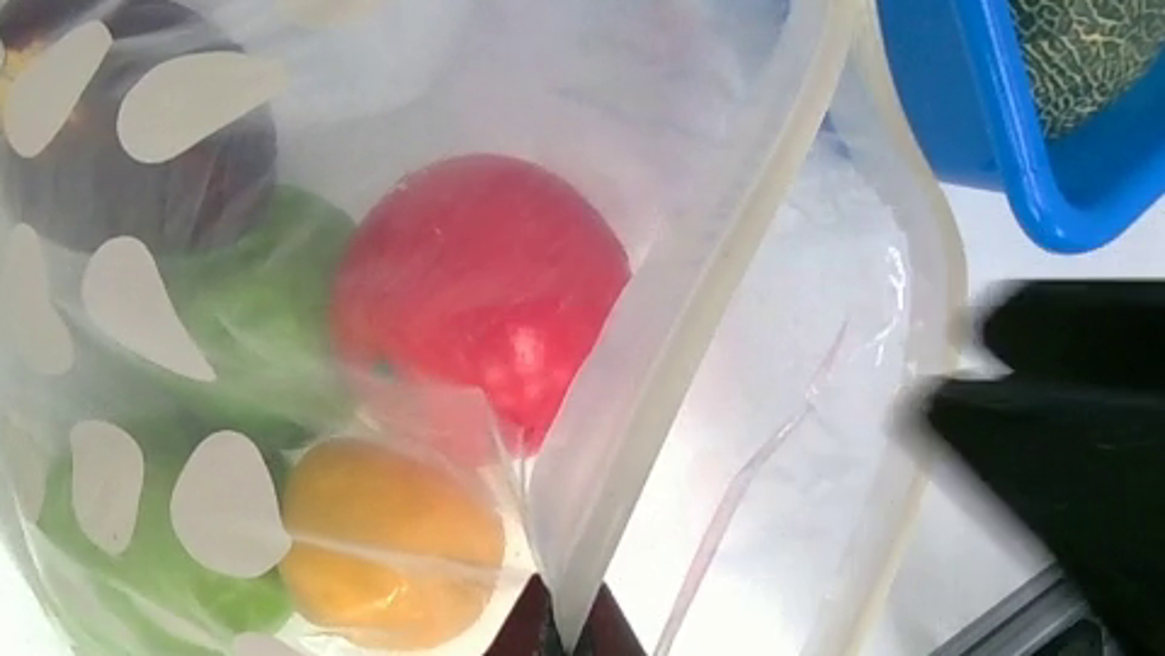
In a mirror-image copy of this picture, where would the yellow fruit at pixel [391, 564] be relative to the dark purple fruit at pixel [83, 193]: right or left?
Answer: left
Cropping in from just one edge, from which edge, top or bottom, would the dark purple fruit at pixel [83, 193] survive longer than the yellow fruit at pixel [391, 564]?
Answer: bottom
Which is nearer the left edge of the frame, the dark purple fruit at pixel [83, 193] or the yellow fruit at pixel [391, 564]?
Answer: the dark purple fruit
